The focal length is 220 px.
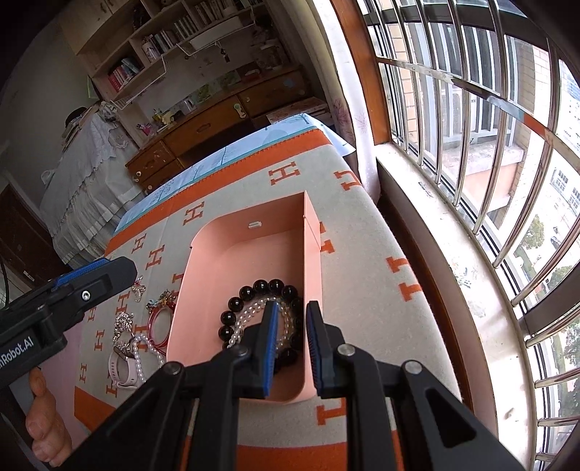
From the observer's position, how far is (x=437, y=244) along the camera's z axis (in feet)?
1.742

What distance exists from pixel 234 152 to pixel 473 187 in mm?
645

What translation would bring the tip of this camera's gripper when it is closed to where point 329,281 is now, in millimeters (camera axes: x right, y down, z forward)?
(34, -8, 69)

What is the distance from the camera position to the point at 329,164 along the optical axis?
0.984 ft

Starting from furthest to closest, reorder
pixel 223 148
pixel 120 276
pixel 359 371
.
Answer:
pixel 223 148 → pixel 120 276 → pixel 359 371

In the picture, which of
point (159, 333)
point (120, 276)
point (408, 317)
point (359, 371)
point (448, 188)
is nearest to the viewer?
point (359, 371)

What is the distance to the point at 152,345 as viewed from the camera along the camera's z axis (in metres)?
0.226

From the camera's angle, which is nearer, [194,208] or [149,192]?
[194,208]

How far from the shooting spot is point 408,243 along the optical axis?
0.794 metres

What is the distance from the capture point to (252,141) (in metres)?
0.470

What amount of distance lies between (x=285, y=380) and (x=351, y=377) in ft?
0.365

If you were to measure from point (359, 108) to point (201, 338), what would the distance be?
758mm

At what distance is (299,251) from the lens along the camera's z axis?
0.223 m

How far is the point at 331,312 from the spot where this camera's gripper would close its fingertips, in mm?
63

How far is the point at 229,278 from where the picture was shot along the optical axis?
0.239 meters

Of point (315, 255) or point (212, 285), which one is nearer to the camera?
point (315, 255)

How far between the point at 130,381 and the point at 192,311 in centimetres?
16.6

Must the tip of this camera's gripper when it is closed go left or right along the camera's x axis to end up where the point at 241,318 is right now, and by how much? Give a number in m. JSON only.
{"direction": "left", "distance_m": 0.048}

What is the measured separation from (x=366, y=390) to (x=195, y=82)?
180.5 centimetres

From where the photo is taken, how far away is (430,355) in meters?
0.128

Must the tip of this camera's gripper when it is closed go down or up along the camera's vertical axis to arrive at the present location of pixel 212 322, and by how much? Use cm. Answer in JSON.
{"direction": "down", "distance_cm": 4.0}

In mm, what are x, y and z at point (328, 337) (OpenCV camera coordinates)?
(16, 36, 86)

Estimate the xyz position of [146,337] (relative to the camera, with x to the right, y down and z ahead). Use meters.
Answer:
(-0.195, 0.119, 0.237)

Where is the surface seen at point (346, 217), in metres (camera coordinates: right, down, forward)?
(0.060, -0.034, 0.233)

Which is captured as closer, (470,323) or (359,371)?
(359,371)

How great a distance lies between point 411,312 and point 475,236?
530 mm

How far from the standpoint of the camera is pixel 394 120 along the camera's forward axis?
75.5cm
